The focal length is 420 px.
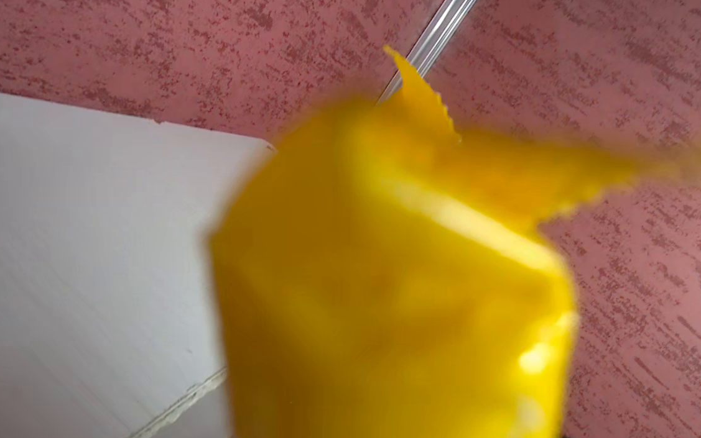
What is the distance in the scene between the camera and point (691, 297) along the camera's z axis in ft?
1.951

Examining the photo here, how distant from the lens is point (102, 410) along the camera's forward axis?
149mm

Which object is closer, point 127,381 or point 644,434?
point 127,381

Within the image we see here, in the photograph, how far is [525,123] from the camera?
71.7 centimetres

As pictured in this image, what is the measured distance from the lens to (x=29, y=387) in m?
0.142

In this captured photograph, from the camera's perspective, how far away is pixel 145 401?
0.528ft

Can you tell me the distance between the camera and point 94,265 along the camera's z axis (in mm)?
202

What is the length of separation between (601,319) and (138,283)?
2.258 feet

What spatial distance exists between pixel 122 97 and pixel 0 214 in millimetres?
276

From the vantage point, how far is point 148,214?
26.2 cm

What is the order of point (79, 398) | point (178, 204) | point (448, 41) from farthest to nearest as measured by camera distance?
point (448, 41)
point (178, 204)
point (79, 398)

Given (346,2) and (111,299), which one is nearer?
(111,299)

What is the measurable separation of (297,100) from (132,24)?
25.5 cm

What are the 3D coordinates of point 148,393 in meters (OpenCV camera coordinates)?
(-0.077, 0.064, 0.164)

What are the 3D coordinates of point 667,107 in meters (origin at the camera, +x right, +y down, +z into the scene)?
(0.492, -0.160, 0.624)

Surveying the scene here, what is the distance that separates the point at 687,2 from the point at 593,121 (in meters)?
0.200

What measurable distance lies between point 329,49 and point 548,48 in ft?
1.240

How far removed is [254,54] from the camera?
0.518m

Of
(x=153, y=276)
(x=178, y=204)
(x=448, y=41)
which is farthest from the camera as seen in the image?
(x=448, y=41)

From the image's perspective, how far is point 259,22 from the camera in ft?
1.627

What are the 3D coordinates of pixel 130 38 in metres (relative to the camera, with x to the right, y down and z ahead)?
(-0.193, -0.148, 0.409)

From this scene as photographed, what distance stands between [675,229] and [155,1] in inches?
28.77

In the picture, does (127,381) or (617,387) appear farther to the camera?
(617,387)
